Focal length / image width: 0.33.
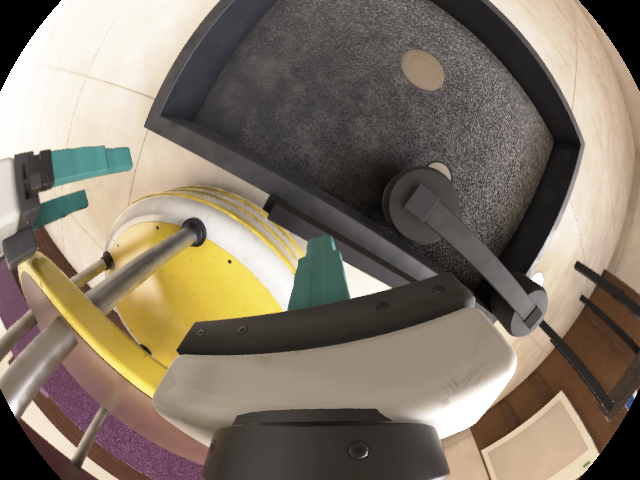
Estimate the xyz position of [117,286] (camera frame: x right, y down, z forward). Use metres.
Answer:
(-0.187, 0.043, 0.130)

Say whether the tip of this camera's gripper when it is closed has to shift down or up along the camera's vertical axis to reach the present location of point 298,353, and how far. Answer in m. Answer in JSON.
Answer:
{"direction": "down", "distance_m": 0.024}

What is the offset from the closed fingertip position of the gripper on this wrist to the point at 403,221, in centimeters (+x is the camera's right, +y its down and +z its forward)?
(11.0, -3.3, 8.6)

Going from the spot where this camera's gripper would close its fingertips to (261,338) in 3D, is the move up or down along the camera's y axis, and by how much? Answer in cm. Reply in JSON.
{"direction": "down", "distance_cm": 2.5}

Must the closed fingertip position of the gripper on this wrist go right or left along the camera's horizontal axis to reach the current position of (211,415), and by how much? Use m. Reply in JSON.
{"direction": "left", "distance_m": 0.030}

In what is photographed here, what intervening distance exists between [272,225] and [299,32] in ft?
1.238

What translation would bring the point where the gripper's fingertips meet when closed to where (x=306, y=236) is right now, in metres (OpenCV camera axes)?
(-0.017, -0.012, 0.048)

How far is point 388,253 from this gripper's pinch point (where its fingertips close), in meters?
0.135

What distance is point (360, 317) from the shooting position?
0.063m

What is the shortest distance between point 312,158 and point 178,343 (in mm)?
511

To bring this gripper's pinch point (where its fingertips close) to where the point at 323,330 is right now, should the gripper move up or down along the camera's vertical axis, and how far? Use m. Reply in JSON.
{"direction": "down", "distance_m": 0.020}

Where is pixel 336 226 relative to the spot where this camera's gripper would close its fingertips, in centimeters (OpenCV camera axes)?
(1.9, -2.5, 8.5)

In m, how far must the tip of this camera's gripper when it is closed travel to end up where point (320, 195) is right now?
0.121

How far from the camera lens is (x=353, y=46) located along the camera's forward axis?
0.842ft

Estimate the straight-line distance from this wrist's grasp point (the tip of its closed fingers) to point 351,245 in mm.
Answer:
68

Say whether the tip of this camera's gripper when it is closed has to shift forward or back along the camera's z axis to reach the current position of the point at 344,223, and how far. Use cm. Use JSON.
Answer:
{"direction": "forward", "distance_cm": 8.4}

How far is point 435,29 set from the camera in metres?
0.225

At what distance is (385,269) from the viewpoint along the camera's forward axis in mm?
247

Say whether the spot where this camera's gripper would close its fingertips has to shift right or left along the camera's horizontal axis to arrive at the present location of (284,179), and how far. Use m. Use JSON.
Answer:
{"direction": "left", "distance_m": 0.046}

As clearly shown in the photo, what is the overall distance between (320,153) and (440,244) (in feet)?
0.956
